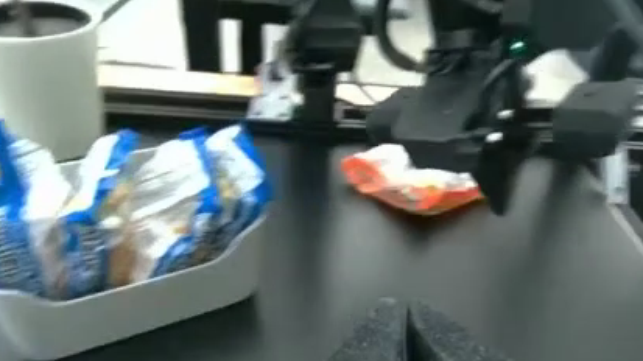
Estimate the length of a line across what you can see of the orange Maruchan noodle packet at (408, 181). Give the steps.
Actual size ≈ 13.5 cm
Edge pixels: (350, 157), (465, 205)
Size in the image = √((465 − 350)² + (205 − 157)²) = 125 px
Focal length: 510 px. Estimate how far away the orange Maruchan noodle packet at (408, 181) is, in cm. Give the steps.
Distance from the camera = focal length × actual size / size in the image = 510 × 13.5 / 125 = 55.1 cm
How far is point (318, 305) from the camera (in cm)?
42.3
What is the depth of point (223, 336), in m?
0.387
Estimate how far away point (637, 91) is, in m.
0.310
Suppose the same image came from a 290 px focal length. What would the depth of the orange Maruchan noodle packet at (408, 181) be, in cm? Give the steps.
Distance from the camera = focal length × actual size / size in the image = 290 × 13.5 / 125 = 31.3 cm
